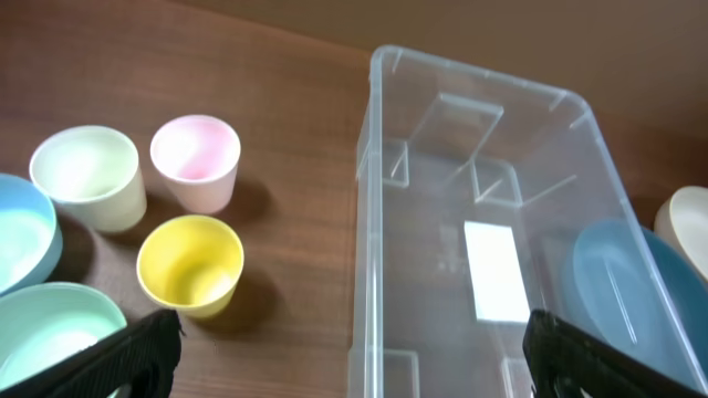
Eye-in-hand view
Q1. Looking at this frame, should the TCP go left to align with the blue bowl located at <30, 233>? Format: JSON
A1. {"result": true}

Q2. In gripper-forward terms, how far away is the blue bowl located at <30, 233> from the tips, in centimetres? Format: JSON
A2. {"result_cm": 21.1}

